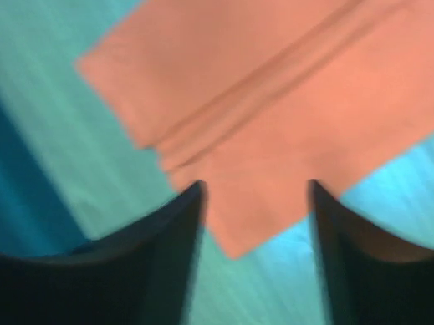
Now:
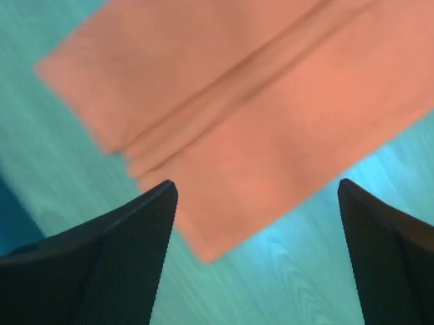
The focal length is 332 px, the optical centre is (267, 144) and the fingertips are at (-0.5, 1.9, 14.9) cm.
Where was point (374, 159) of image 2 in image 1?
[405, 160]
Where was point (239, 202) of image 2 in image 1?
[267, 199]
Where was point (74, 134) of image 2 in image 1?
[109, 129]
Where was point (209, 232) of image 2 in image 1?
[236, 228]
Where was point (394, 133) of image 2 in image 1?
[427, 132]
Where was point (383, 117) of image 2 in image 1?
[416, 116]
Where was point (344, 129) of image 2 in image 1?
[376, 127]
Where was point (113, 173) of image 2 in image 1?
[145, 167]
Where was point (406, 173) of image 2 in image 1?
out of view
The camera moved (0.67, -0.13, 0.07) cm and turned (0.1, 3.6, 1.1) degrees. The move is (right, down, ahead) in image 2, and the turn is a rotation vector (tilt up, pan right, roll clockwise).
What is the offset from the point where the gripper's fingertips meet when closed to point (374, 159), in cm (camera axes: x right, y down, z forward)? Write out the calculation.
In image 1: (405, 160)
Lens distortion: small
Corrected for the turn = (405, 160) rotated by (-0.1, -3.6, -1.1) degrees = (381, 158)
Shift in x = 381 - 374 = 7 px, too small to triangulate
Depth by eye ≈ 28.0 cm
Right of the camera = (x - centre x) * depth / focal length = (374 - 267) * 28.0 / 332 = 9.0 cm
Down from the camera = (y - centre y) * depth / focal length = (159 - 144) * 28.0 / 332 = 1.3 cm
Offset = (right, down, depth) - fingertips = (9.0, 1.3, 28.0) - (-0.5, 1.9, 14.9) = (9.5, -0.6, 13.1) cm
Between the fingers? no
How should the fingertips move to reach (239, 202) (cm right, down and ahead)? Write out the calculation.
In image 1: (267, 199)
Lens distortion: small
Corrected for the turn = (267, 199) rotated by (-0.1, -3.6, -1.1) degrees = (247, 200)
Shift in x = 247 - 239 = 8 px, too small to triangulate
Depth by eye ≈ 29.0 cm
Right of the camera = (x - centre x) * depth / focal length = (239 - 267) * 29.0 / 332 = -2.4 cm
Down from the camera = (y - centre y) * depth / focal length = (202 - 144) * 29.0 / 332 = 5.1 cm
Offset = (right, down, depth) - fingertips = (-2.4, 5.1, 29.0) - (-0.5, 1.9, 14.9) = (-1.9, 3.2, 14.1) cm
Between the fingers? no
